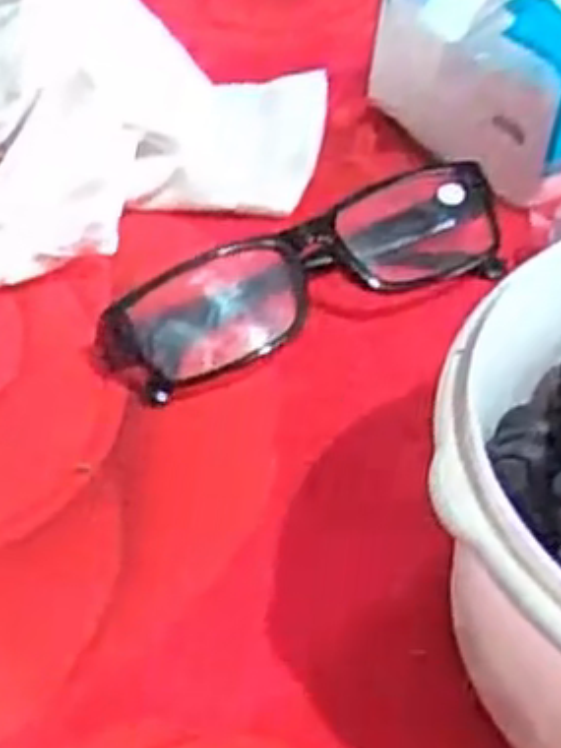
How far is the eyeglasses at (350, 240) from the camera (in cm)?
40.1
